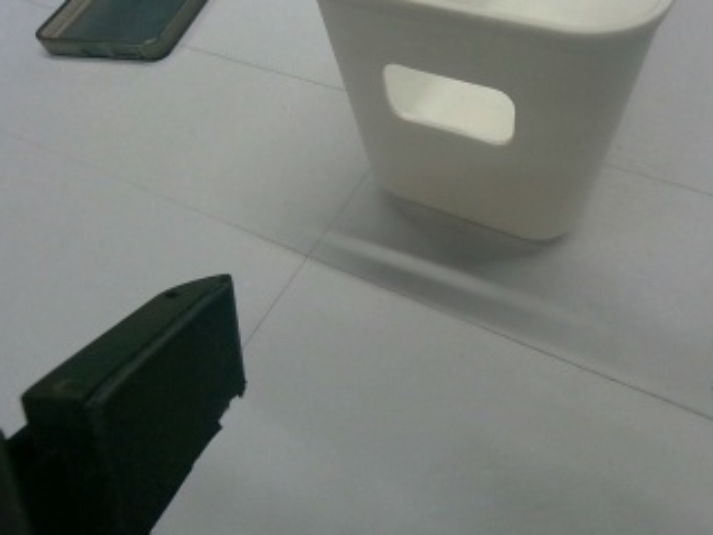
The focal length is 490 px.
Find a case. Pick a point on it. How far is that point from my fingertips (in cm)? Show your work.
Where the fingertips would meet: pixel (469, 295), depth ≈ 11.2 cm
Case: pixel (116, 25), depth ≈ 27.7 cm
Ahead = object depth − fingertip depth = 27.7 − 11.2 = 16.5 cm
Right of the fingertips ≈ -19.0 cm
Down from the fingertips ≈ -14.6 cm
Straight-line distance = √(ahead² + right² + down²) = √(16.5² + (-19.0)² + (-14.6)²) = 29.1 cm
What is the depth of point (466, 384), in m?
0.16
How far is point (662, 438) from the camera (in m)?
0.15
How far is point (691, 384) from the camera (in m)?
0.16
